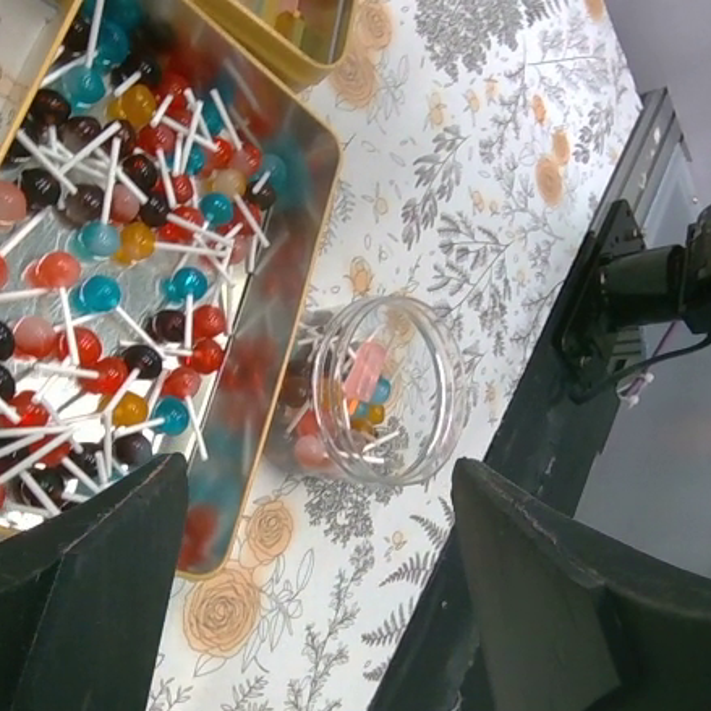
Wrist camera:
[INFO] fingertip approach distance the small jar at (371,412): 11cm
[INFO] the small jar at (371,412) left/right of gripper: right
